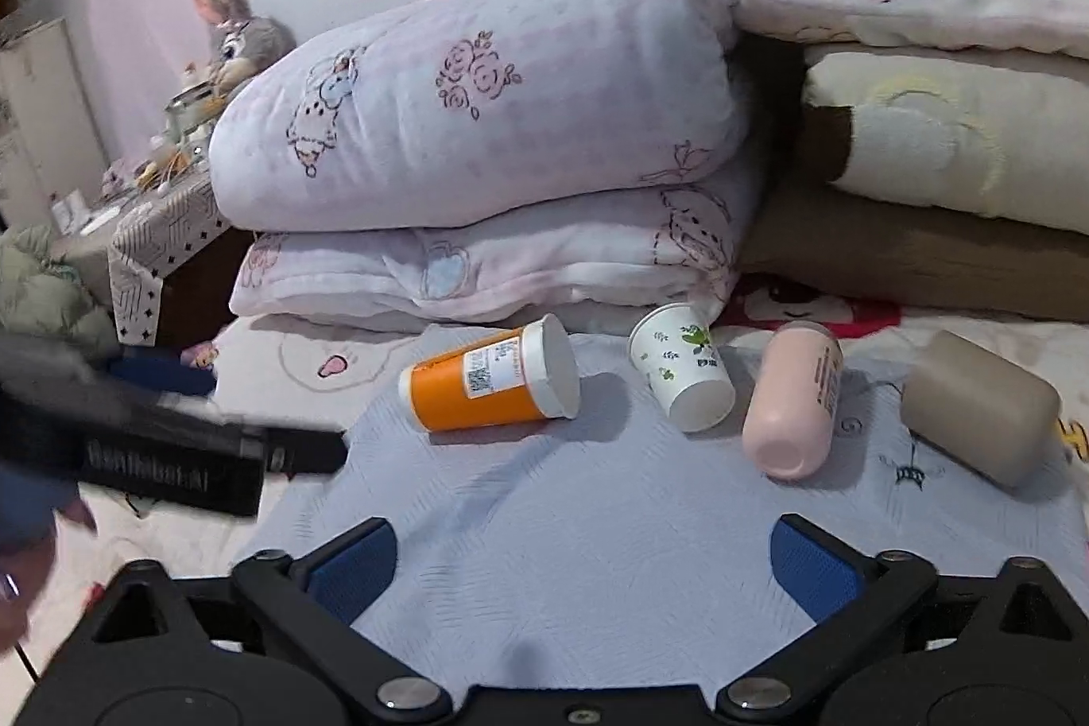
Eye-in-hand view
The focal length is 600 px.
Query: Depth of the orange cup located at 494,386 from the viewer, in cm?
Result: approx. 43.6 centimetres
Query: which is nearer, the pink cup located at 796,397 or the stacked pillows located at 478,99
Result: the pink cup
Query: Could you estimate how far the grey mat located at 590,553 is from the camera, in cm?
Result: approx. 37.0 centimetres
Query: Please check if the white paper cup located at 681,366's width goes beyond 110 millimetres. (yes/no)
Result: no
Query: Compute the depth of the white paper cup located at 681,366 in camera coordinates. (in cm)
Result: approx. 41.4 centimetres
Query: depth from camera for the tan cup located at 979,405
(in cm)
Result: approx. 31.2 centimetres
